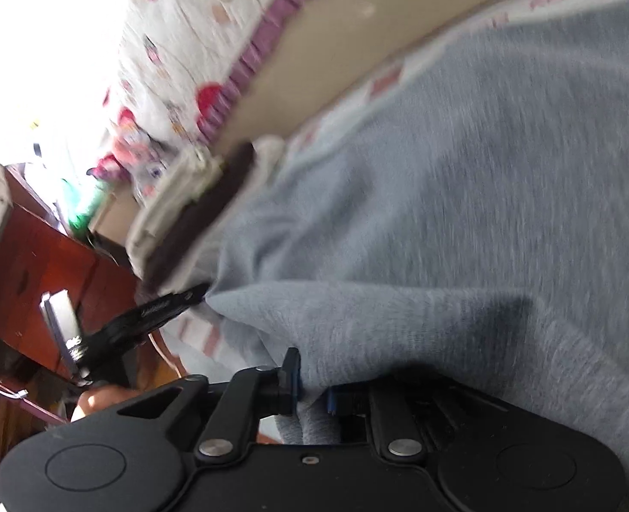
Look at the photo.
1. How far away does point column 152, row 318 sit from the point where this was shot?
26.7 cm.
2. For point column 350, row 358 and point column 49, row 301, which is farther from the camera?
Point column 49, row 301.
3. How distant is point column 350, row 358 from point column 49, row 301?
27.5 cm.
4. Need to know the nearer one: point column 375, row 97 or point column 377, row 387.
Point column 377, row 387.
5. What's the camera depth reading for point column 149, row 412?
6.9 cm.
